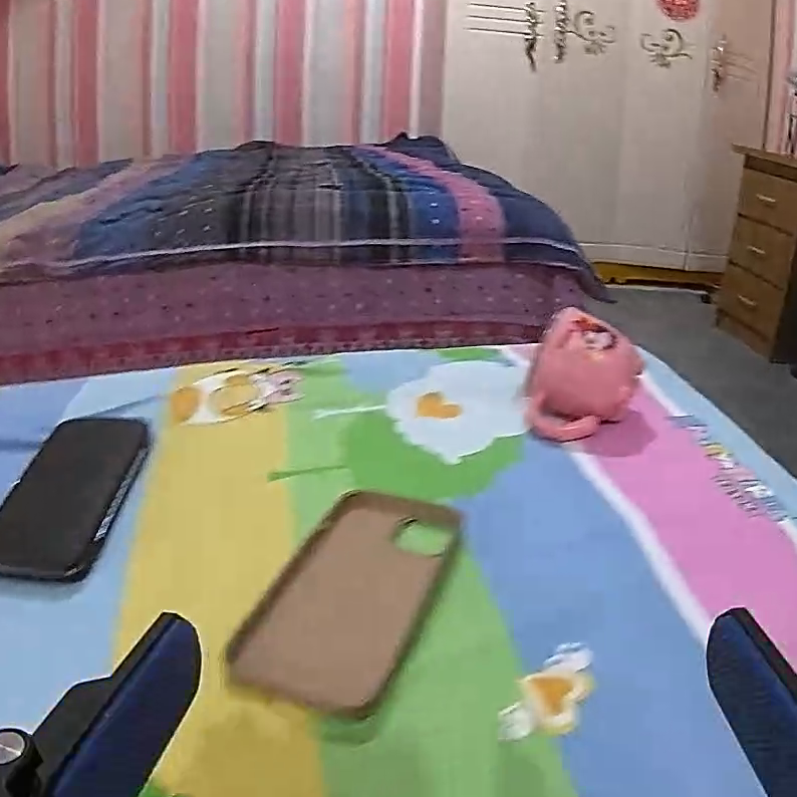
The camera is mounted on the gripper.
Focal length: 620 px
Suppose the image were accidentally flipped horizontally. Would the black phone then show up to the left or right of the pink plush toy?
right
If the image is read out row by row starting from the top, is the black phone reached after the pink plush toy?
yes
Suppose the pink plush toy moved straight down the image without any sideways drift. Would it end up in the left half of the frame?
no
Suppose the lens faces south horizontally: is the black phone more to the east or west of the image centre?
east
